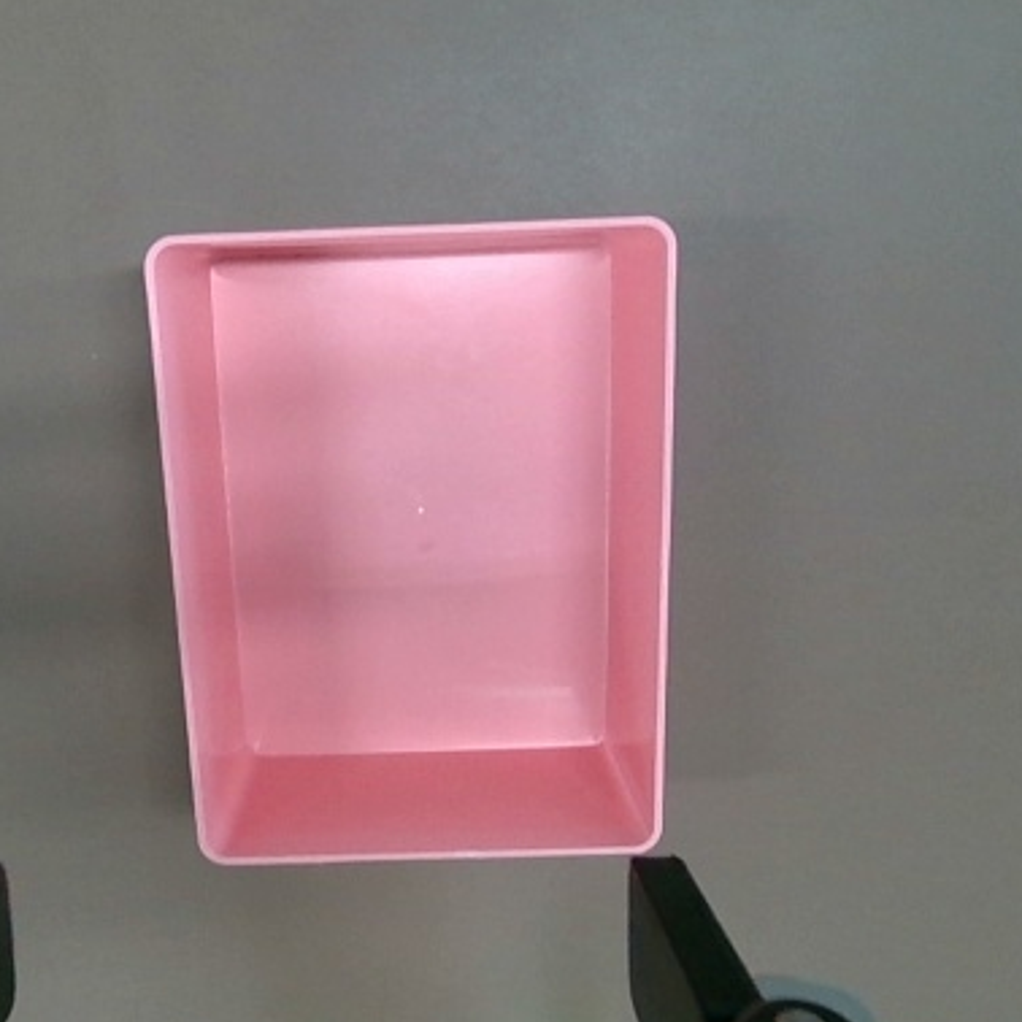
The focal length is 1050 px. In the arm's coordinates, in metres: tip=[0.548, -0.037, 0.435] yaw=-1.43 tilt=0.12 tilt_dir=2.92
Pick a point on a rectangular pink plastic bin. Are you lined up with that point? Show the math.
Rectangular pink plastic bin: at (417, 417)
Going straight down, the gripper lands at: (396, 424)
Gap right in the picture ≈ 0.013 m
Gap up in the picture ≈ 0.003 m
Picture right, in the arm's axes = (cos(yaw), sin(yaw)) = (cos(-1.43), sin(-1.43)) = (0.140, -0.990)
Picture up, in the arm's axes = (-sin(yaw), cos(yaw)) = (0.990, 0.140)
Move = gap right × picture right + gap up × picture up = 0.013 × (0.140, -0.990) + 0.003 × (0.990, 0.140) = (0.005, -0.012) m
Target = tip + move = (0.548, -0.037) + (0.005, -0.012) = (0.553, -0.049) m
Length of the move = √(0.005² + (-0.012)²) = 0.013 m
Lined up (within 0.02 m)? 0.013 < 0.02, so yes
